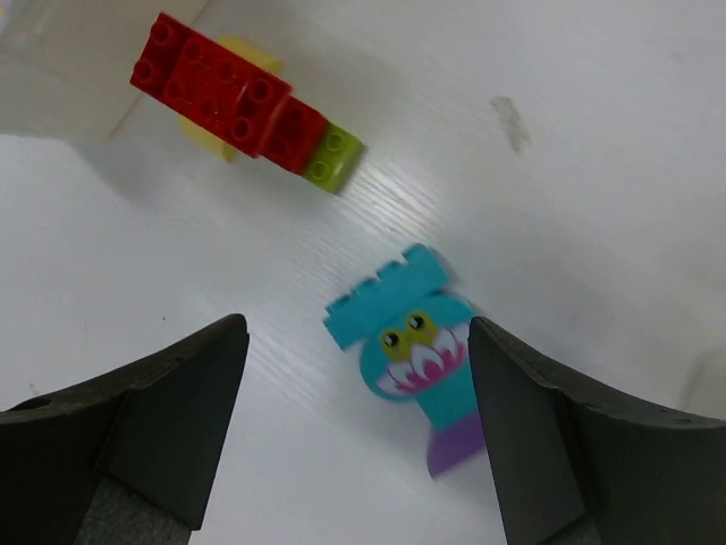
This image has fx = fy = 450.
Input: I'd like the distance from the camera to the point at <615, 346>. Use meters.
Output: Roughly 0.228 m.
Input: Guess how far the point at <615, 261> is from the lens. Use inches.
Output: Roughly 8.9 in.
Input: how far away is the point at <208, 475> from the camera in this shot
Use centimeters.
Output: Roughly 11.7 cm.
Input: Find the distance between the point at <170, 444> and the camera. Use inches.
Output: Roughly 3.8 in.
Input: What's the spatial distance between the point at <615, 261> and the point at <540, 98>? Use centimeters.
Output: Roughly 9.2 cm.
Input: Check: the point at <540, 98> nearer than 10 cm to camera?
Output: Nope.
